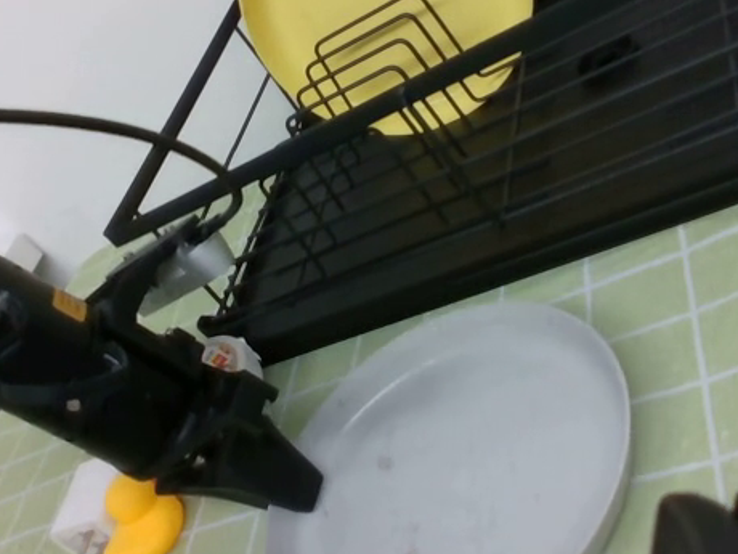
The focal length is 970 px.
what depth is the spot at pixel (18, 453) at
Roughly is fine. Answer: roughly 0.75 m
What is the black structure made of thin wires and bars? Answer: A dish rack.
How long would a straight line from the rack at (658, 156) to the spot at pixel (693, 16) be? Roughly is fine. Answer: roughly 0.13 m
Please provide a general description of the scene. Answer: A black robotic gripper with a cable reaches in from the left over a green tiled surface, with its tip at the edge of a light grey plate. A black wire rack stands behind the plate and holds something yellow. A small yellow object and some whitish items are also visible near the gripper, and a pale wall is in the background.
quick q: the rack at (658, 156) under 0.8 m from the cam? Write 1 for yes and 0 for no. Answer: 1
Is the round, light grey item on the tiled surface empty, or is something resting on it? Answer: It appears empty.
